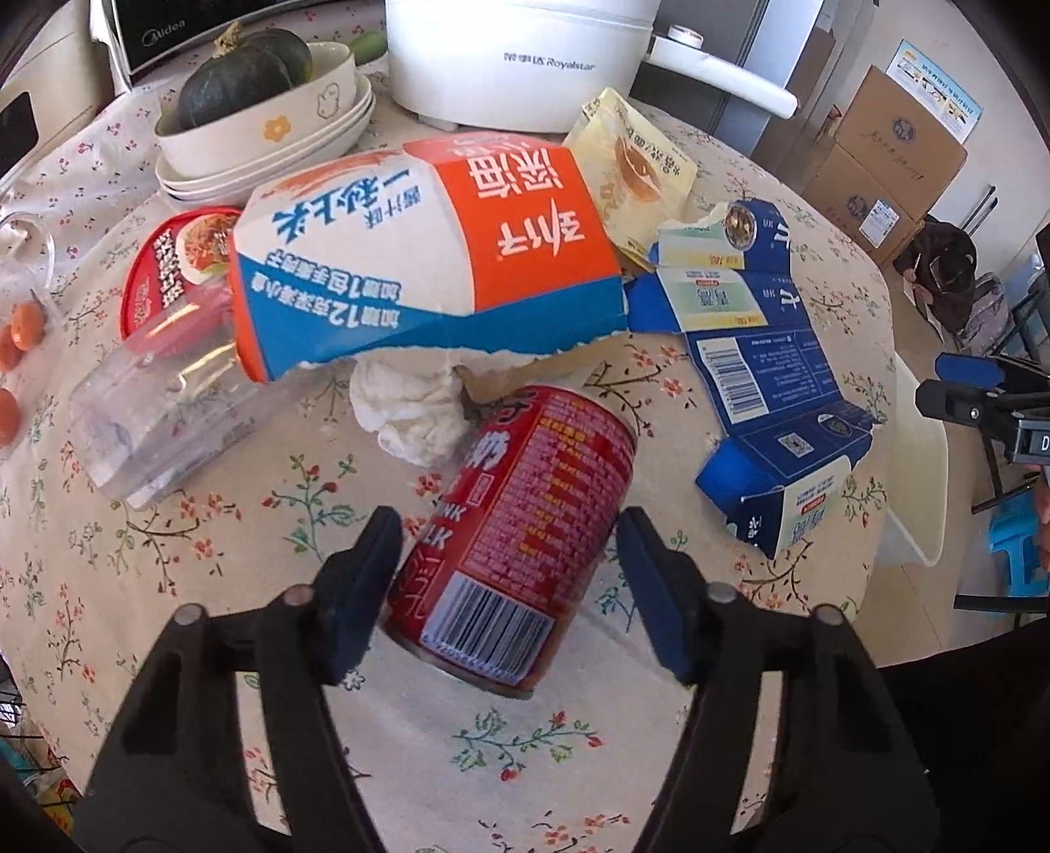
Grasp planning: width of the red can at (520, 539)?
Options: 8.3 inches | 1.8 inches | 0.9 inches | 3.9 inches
1.8 inches

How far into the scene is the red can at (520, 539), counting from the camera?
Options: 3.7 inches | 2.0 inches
3.7 inches

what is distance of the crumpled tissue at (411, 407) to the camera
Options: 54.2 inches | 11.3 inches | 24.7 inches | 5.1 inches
5.1 inches

